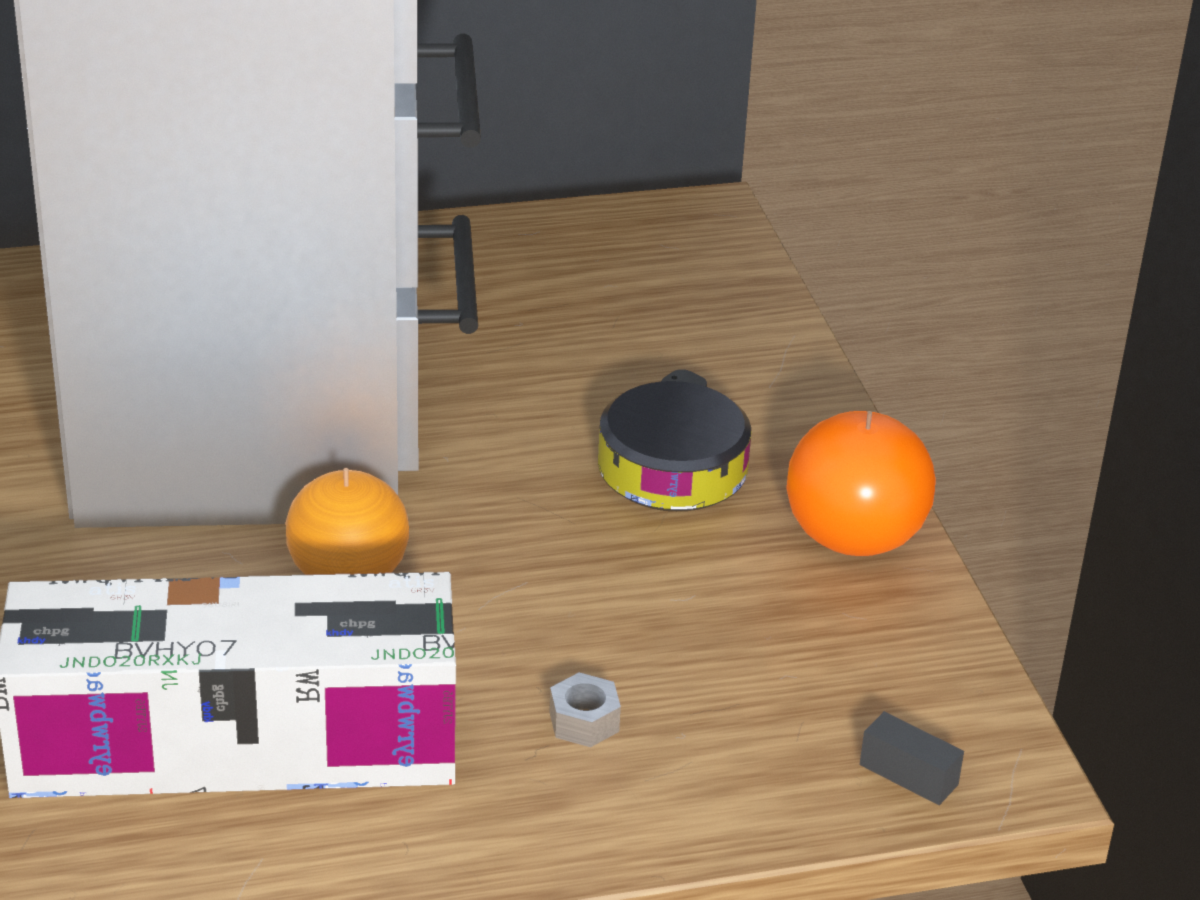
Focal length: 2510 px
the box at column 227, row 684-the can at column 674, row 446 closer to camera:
the box
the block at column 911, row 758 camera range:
1.2 m
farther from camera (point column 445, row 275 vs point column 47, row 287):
point column 445, row 275
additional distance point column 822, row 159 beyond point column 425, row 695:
2.1 m
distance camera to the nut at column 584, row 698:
1.3 m
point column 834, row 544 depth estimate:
1.3 m
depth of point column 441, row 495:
1.4 m
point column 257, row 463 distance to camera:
1.3 m
